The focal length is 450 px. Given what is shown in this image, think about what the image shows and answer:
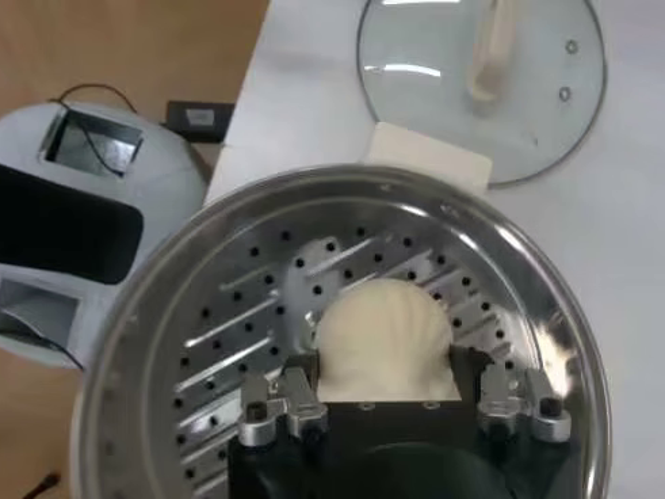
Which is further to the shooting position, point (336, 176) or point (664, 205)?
point (664, 205)

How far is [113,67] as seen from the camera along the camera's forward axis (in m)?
1.290

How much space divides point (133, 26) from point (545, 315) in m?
1.407

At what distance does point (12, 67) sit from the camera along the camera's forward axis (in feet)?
4.249

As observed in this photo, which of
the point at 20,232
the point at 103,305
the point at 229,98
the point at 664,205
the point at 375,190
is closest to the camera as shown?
the point at 375,190

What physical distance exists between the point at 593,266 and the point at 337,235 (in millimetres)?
316

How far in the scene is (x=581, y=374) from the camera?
24.7 centimetres

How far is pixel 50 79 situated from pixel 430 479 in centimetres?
151.0

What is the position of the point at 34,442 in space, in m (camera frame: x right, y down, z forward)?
(-0.763, 0.496, 1.191)

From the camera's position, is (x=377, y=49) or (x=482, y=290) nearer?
(x=482, y=290)

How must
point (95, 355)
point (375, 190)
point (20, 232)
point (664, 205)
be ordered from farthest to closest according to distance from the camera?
1. point (20, 232)
2. point (664, 205)
3. point (375, 190)
4. point (95, 355)

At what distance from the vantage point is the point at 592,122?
47.3cm

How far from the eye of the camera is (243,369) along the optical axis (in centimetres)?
31.9

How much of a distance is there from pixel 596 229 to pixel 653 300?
0.100m

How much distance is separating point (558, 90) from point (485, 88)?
101mm

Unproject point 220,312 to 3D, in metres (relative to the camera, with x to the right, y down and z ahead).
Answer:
(-0.078, 0.044, 0.320)

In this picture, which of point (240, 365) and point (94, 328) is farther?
point (94, 328)

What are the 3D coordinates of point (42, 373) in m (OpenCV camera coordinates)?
(-0.751, 0.323, 1.207)

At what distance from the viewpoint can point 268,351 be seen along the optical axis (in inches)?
12.48

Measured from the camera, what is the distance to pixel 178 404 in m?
0.317

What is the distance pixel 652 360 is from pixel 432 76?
0.392 m

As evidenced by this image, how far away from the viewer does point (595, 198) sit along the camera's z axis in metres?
0.471

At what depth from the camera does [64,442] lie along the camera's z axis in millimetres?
1188
